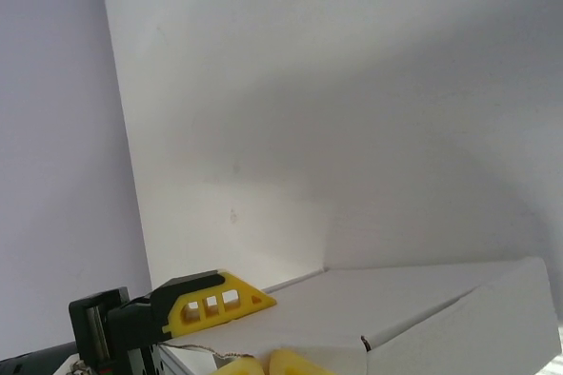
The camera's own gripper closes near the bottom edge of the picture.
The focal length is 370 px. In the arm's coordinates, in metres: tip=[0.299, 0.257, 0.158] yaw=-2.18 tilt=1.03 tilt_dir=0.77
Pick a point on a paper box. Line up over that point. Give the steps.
Paper box: pixel (447, 338)
Going straight down, the gripper lands at: (385, 319)
Error right in the image ≈ 0.008 m
Error up in the image ≈ -0.009 m
Image right, in the arm's axes = (cos(yaw), sin(yaw)) = (cos(-2.18), sin(-2.18)) = (-0.572, -0.820)
Image up, in the arm's axes = (-sin(yaw), cos(yaw)) = (0.820, -0.572)
Move = error right · image right + error up · image up = 0.008 · (-0.572, -0.820) + (-0.009) · (0.820, -0.572) = (-0.012, -0.001) m
Goal = tip + move = (0.299, 0.257) + (-0.012, -0.001) = (0.287, 0.256) m
Distance to move = √((-0.012)² + (-0.001)²) = 0.012 m
Lined up before moving (within 0.02 m)? 0.012 < 0.02, so yes
